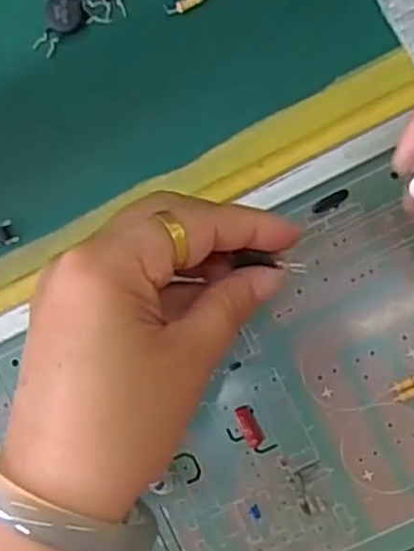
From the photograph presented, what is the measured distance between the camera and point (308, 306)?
300 mm

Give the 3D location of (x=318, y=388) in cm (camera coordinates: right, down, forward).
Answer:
(4.5, 4.6, 29.6)

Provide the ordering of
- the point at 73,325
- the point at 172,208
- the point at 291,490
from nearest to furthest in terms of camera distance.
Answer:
the point at 73,325, the point at 172,208, the point at 291,490

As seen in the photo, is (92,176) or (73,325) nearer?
(73,325)

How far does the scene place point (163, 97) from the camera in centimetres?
30.6

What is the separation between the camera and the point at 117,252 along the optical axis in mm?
216

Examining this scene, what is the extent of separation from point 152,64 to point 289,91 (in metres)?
0.056

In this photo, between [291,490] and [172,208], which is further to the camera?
[291,490]

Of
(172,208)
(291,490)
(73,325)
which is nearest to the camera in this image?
(73,325)

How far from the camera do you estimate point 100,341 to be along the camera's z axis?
0.207 meters

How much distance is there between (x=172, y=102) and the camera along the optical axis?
30.6 centimetres

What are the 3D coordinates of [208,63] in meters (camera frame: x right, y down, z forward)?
(0.001, -0.085, 0.307)

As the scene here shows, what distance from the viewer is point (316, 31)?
12.05 inches

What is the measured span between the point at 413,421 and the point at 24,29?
8.87 inches

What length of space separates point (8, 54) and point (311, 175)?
135mm

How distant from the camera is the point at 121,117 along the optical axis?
1.003ft

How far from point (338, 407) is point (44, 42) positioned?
0.191m

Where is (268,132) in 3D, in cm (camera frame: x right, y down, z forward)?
(2.4, -5.6, 29.8)

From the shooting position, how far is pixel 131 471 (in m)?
0.211

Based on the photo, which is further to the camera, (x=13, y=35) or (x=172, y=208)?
(x=13, y=35)

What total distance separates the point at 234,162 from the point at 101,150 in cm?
5.5

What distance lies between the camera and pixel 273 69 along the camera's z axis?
0.307 m

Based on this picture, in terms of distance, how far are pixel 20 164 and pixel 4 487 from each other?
0.145 metres
